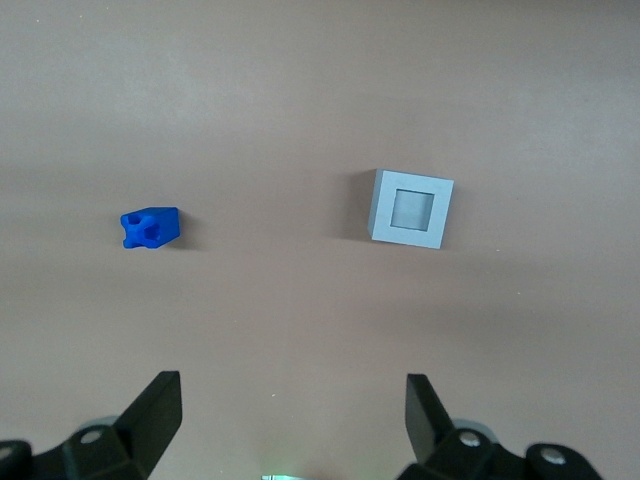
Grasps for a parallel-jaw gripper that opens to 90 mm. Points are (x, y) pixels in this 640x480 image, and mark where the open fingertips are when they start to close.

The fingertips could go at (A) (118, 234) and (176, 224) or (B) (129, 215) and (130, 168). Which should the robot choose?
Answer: A

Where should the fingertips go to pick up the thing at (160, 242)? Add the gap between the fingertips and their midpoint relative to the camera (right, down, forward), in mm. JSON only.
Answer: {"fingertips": [[140, 199], [149, 254]], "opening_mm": 76, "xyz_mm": [-247, -18, 529]}

